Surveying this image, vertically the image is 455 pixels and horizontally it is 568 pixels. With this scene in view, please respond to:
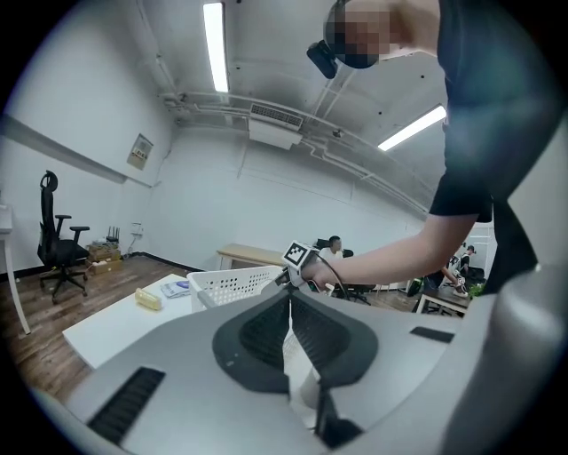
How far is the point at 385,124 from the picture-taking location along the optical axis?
195.7 cm

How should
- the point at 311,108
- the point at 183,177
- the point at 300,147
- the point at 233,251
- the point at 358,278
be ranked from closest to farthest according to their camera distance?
the point at 358,278, the point at 233,251, the point at 311,108, the point at 183,177, the point at 300,147

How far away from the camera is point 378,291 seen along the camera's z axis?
9.754 ft

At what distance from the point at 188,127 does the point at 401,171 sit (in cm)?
563.1

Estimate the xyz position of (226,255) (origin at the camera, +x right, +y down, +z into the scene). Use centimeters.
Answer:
(-73.8, 35.7, 155.2)

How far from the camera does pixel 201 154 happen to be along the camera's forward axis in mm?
2370

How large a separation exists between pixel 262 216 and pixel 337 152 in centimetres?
221.6

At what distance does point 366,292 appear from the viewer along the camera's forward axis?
120.00 inches

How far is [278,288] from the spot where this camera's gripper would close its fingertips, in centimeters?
27.2

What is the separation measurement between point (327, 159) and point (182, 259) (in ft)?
11.762

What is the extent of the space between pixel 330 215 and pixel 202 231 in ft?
8.944

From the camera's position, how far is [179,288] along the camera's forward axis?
1.493 feet

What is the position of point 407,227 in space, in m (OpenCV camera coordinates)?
(4.013, 0.015, 3.538)

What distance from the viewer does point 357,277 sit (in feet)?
0.960

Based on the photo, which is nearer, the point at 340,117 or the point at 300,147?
the point at 340,117

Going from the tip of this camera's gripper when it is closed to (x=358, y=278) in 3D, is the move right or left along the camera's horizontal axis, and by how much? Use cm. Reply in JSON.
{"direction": "right", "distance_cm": 16.8}

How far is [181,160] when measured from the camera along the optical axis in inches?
89.45

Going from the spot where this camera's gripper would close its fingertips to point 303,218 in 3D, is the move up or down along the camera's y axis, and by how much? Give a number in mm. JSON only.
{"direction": "up", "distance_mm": 232}

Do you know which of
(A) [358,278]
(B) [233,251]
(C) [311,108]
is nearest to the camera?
(A) [358,278]

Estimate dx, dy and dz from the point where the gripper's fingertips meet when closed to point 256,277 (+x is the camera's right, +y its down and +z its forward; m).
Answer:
(-0.115, 0.126, 0.336)

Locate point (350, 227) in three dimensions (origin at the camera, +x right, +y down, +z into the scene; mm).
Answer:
(1527, 11, 3038)

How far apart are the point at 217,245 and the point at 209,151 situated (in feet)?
6.591

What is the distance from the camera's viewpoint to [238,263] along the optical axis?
8.193 ft

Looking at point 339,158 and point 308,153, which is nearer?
point 339,158

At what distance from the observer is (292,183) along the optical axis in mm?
2775

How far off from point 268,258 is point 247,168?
189.1cm
